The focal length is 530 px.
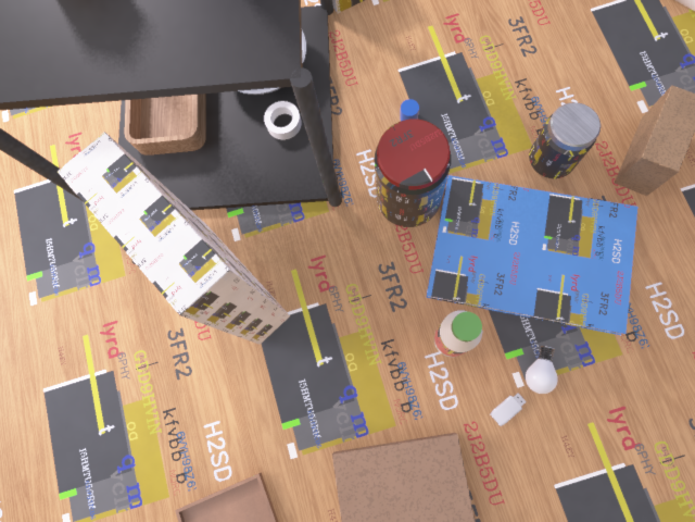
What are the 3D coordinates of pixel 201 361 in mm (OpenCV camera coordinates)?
(-194, 133, 704)

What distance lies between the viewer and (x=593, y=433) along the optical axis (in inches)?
25.44

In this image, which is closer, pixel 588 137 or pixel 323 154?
pixel 323 154

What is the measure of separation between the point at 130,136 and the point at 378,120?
13.74 inches

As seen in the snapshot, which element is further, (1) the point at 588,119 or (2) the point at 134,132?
(2) the point at 134,132

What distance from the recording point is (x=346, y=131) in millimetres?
767

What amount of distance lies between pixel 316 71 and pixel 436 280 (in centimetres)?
35.5

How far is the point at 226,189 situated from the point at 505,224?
38.5cm

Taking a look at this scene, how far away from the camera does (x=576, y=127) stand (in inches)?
25.03

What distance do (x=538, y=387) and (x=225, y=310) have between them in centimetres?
38.2

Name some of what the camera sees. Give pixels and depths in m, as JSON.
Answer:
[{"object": "bulb", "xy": [542, 372], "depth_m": 0.633}, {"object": "box", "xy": [172, 244], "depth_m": 0.449}]

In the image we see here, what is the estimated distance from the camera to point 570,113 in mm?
641

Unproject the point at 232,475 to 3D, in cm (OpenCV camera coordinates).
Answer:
(-14.4, 26.9, 66.6)

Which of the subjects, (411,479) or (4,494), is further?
(4,494)

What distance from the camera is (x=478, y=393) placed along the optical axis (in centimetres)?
66.7

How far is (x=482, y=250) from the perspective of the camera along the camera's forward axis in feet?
2.277

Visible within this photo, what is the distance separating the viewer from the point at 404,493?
0.622 metres

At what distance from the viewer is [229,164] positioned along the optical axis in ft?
2.478
